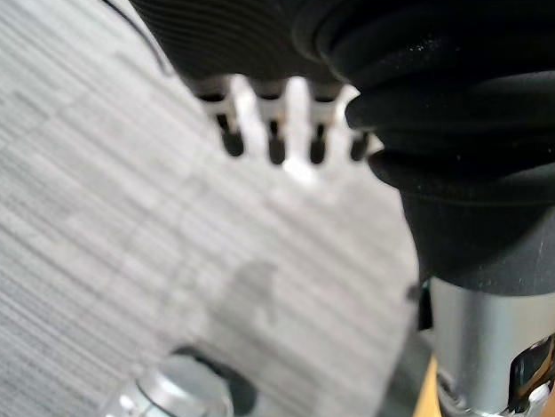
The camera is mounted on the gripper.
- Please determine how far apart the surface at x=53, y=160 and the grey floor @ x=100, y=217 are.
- approximately 5.8 inches
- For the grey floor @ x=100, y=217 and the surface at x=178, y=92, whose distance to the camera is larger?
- the surface at x=178, y=92
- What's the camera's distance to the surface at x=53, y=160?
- approximately 21.9 inches
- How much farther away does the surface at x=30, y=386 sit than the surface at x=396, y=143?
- approximately 14.6 inches
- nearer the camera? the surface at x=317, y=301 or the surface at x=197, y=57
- the surface at x=197, y=57
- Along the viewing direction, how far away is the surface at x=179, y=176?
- approximately 24.5 inches
